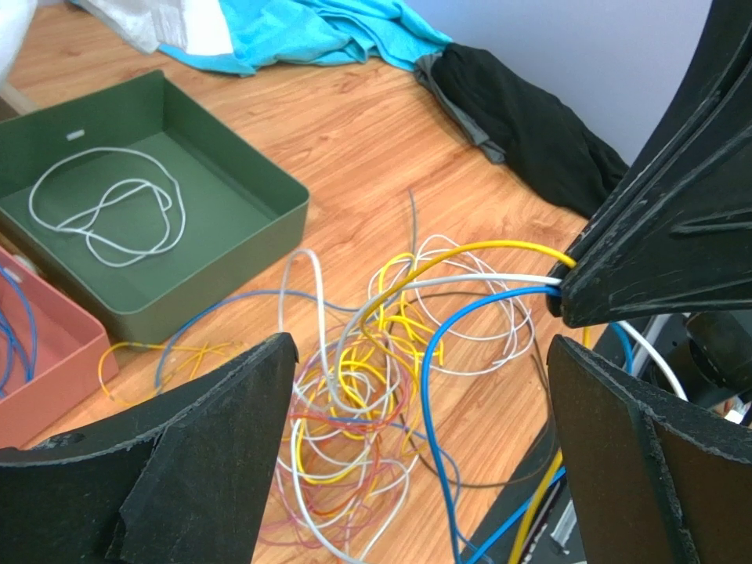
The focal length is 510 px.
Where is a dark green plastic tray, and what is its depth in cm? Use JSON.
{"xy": [244, 197], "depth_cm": 48.7}
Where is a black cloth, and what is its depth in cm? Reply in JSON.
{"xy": [570, 167], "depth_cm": 63.5}
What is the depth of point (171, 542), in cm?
7.6
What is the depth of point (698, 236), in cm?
13.5
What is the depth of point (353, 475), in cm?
36.9
